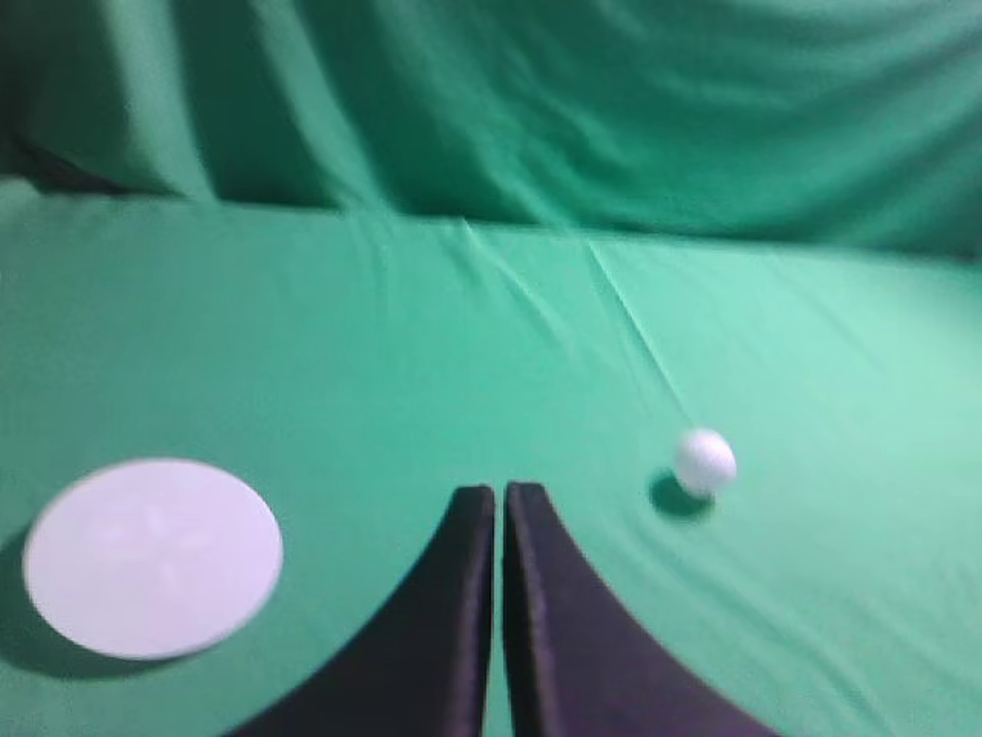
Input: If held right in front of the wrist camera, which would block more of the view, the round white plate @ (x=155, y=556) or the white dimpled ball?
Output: The round white plate
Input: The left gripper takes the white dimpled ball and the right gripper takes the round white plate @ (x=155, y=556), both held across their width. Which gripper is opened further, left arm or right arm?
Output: Right arm
